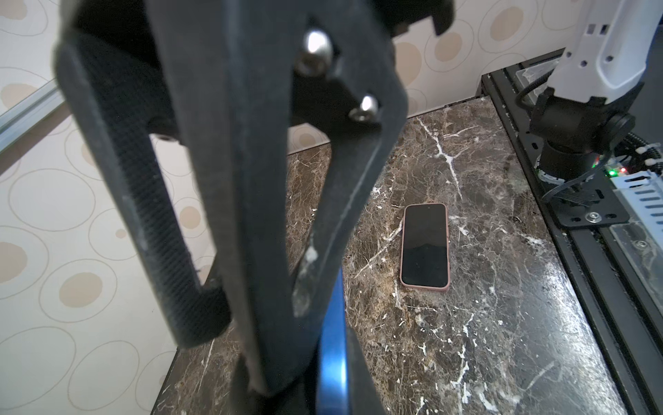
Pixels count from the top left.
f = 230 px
Input: What distance is the pink-cased phone near (x=425, y=246) from the camera at?
Output: approximately 39.5 cm
Input: what is the distance from camera to the surface at (x=460, y=110) minus the distance to the surface at (x=513, y=275)
Output: approximately 21.2 cm
Input: Estimate the distance from the camera to the surface at (x=564, y=203).
Output: approximately 33.8 cm
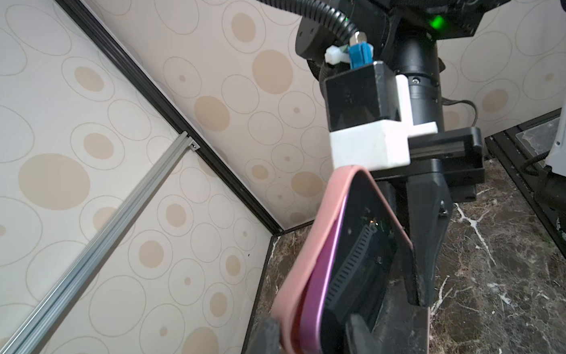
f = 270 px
Input: What distance is the phone near (x=365, y=252) from the camera at?
Output: approximately 10.9 cm
Input: what is the distance from camera to the surface at (x=108, y=298) minus the distance to the case near (x=330, y=206)
Output: approximately 46.4 cm
Input: Estimate the distance from the camera to the surface at (x=521, y=57).
Output: approximately 54.7 cm
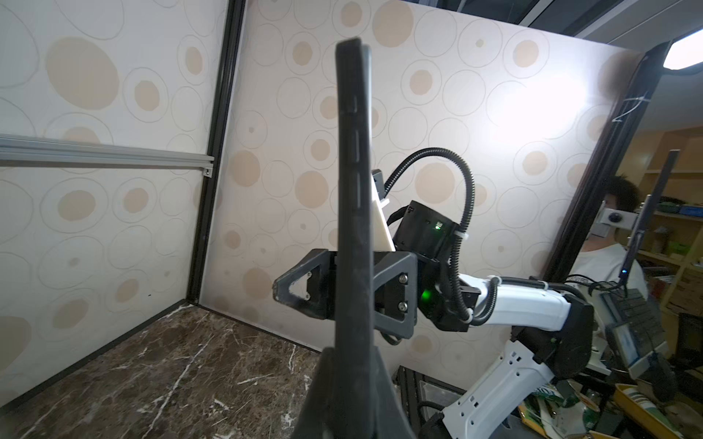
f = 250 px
Input: What distance is the phone near (x=353, y=190) from the camera at?
Output: approximately 7.5 cm
Input: what is the distance from camera to the surface at (x=304, y=150) minus the distance to the surface at (x=149, y=122)
Output: approximately 17.2 cm
Input: Estimate the distance from the camera to the surface at (x=387, y=40).
Output: approximately 65.4 cm
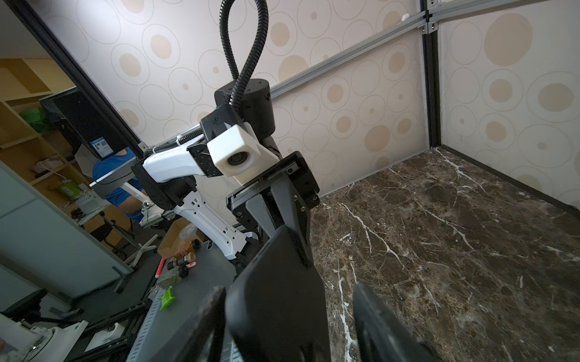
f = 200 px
Input: What distance is the surface at (x=467, y=309) from the camera at?
Output: approximately 39.1 cm
Input: what is the distance from camera to the blue sign near (x=101, y=147) minus the distance to the surface at (x=199, y=148)
Output: approximately 47.3 cm
Input: Estimate the distance from the camera to the surface at (x=141, y=346).
Output: approximately 62.3 cm
